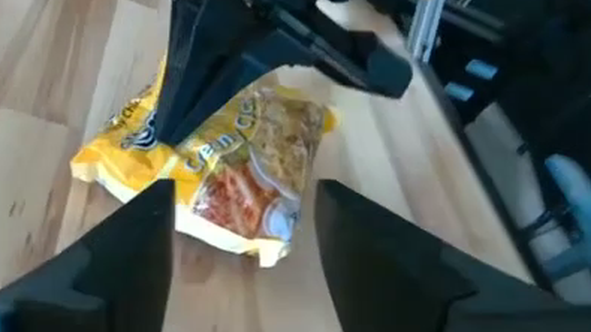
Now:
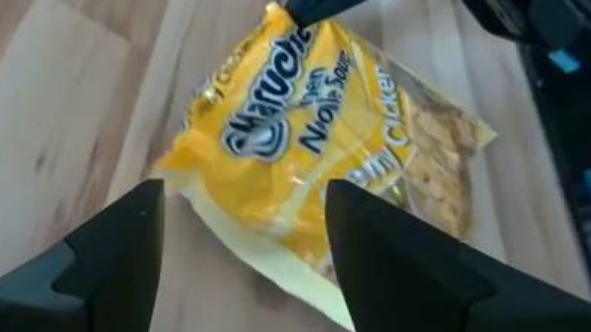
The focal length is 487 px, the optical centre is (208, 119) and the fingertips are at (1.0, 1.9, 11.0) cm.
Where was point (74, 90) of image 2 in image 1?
[30, 163]
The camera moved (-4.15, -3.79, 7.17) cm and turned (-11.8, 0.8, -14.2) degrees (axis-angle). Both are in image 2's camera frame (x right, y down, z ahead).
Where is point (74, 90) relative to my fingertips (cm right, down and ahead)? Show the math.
Match in image 1: (30, 163)
Lens distortion: small
Without the rotation = (30, 163) rotated by (11.8, -0.8, 14.2) degrees = (27, 16)
Disparity in y = 16 - 90 = -74 px
Pixels from centre = 16 - 119 = -103 px
Depth = (focal length × move down - pixels from centre × move ahead) / disparity = (487 × (-3.79) - (-103) × 7.17) / (-74) = (-1845.73 - (-738.51)) / (-74) = -1107.22 / (-74) = 15.0 cm
Right of the camera = (x - centre x) × depth / focal length = (74 - 208) × 15.0 / 487 = -4.1 cm
Down from the camera = (y - centre y) × depth / focal length = (90 - 119) × 15.0 / 487 = -0.9 cm
Offset = (right, down, depth) - fingertips = (-4.1, -0.9, 15.0) - (1.0, 1.9, 11.0) = (-5.1, -2.8, 4.0) cm
Is that point where the fingertips would close? no
